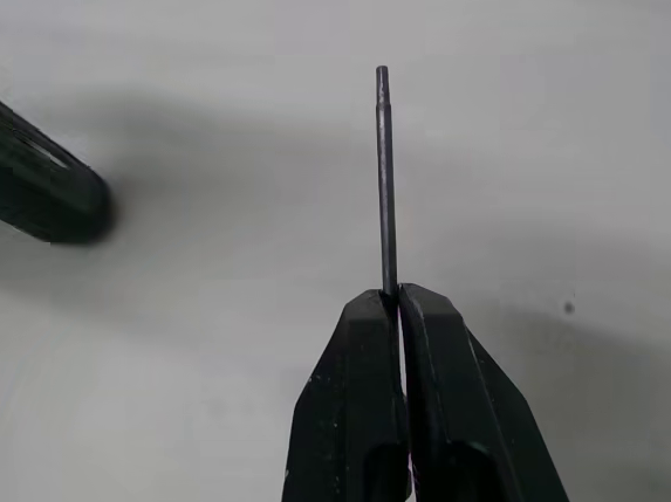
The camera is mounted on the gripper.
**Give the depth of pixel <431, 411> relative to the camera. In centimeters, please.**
about 6.2 centimeters

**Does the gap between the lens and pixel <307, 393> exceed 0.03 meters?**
yes

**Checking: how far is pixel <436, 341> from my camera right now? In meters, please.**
about 0.072 meters

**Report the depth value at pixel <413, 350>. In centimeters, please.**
about 7.3 centimeters

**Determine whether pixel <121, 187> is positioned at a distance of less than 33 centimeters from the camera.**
yes

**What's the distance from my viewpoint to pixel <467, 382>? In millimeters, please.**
about 65 millimeters

